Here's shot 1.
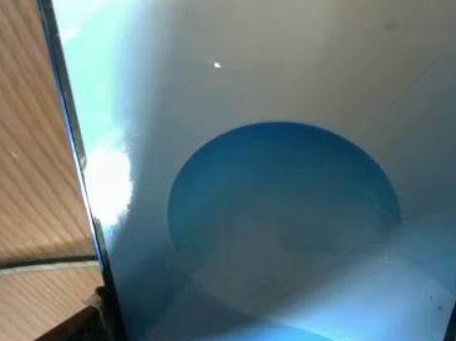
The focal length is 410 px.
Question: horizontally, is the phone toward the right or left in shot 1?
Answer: Right

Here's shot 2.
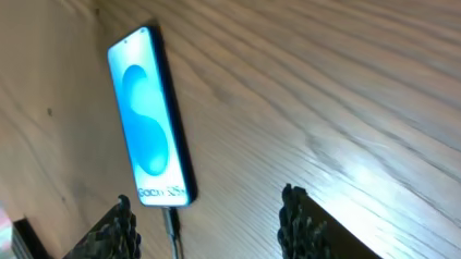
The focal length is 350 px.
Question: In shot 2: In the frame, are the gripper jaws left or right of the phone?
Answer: Right

